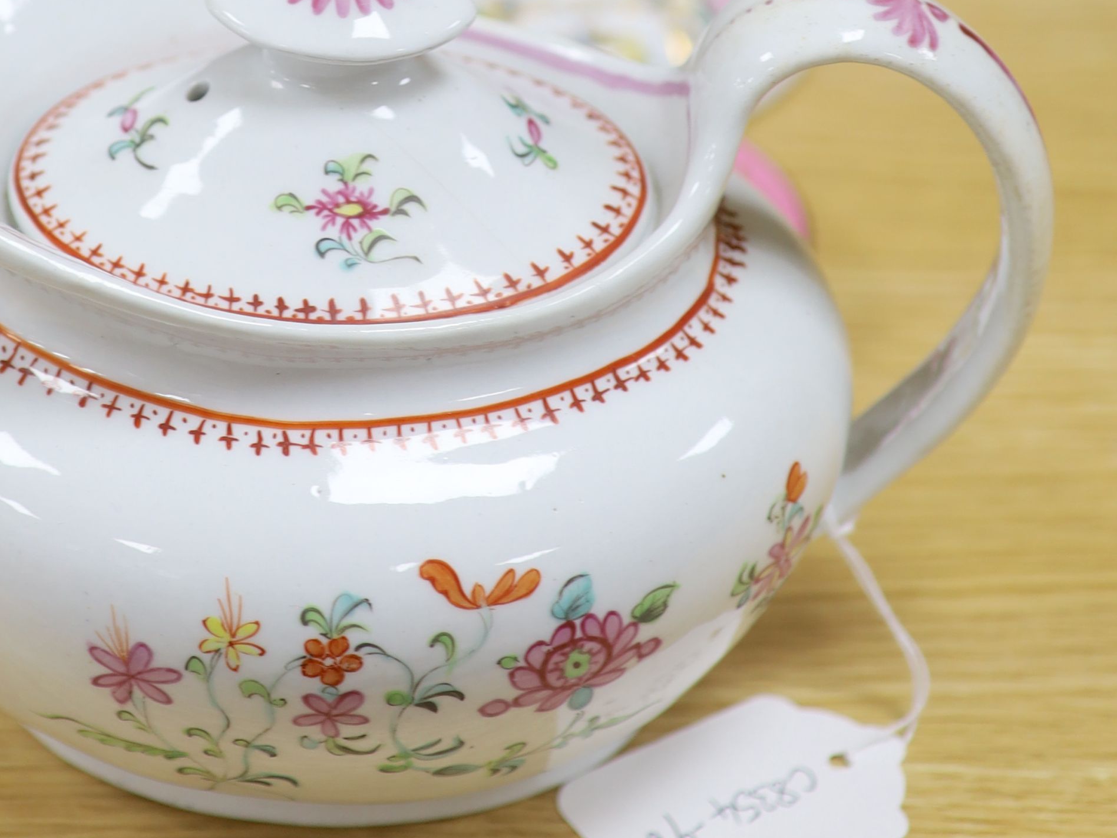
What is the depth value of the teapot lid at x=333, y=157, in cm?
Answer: Depth: 62.0 centimetres.
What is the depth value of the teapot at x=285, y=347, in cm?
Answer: Depth: 60.5 centimetres.
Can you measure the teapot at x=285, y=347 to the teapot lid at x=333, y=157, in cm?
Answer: Around 3.0 centimetres.
